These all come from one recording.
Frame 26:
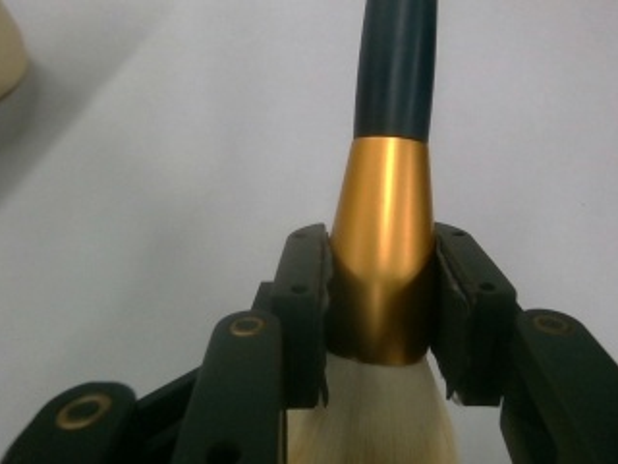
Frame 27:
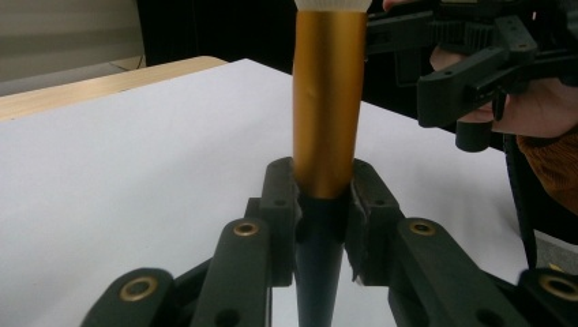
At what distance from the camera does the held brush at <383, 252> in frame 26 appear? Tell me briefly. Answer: Roughly 7.4 cm from the viewpoint.
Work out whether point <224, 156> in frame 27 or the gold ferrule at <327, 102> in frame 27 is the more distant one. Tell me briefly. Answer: Point <224, 156> in frame 27 is the more distant one.
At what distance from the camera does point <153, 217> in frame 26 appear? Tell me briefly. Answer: That's 16.2 cm.
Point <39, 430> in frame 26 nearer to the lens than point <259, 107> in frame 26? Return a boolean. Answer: True
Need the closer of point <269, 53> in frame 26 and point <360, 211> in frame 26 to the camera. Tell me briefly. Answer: point <360, 211> in frame 26
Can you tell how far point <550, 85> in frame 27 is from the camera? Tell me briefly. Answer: Roughly 19.5 cm from the viewpoint.
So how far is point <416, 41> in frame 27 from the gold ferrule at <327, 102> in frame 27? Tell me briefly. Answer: 16.0 cm
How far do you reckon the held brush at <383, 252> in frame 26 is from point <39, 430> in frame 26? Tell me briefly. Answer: About 5.5 cm, straight-line.
